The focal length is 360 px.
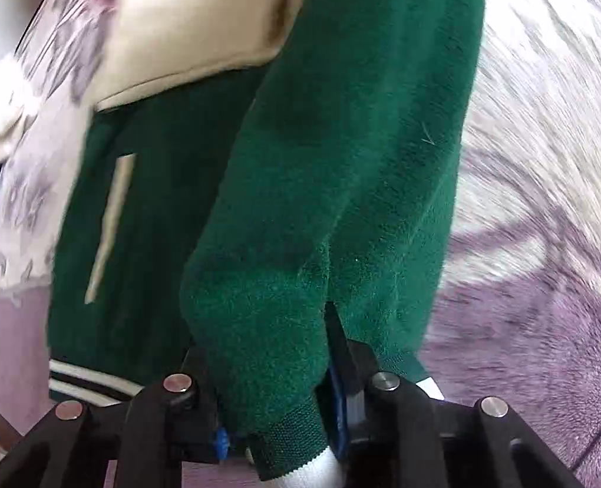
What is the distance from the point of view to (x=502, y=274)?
24.6 cm

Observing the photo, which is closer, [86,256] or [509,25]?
[509,25]

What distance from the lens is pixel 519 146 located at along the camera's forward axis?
10.00 inches

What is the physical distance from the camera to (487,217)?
0.258 m

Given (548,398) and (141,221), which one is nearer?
(548,398)

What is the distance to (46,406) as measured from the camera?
369mm

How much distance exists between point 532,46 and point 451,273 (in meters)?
0.229

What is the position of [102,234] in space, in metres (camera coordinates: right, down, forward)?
(-0.216, -0.008, 0.352)

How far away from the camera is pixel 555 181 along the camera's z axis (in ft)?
0.777

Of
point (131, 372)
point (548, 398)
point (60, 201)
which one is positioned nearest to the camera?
point (548, 398)

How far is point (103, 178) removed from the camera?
378mm

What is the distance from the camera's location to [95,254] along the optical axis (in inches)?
13.75

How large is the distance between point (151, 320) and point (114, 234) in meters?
0.109

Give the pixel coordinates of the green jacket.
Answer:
[333,125]

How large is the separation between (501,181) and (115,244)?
14.55 inches

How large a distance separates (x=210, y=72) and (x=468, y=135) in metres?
0.263

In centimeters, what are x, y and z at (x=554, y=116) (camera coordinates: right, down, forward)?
(22.3, -10.4, 24.0)

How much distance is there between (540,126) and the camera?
0.246 meters
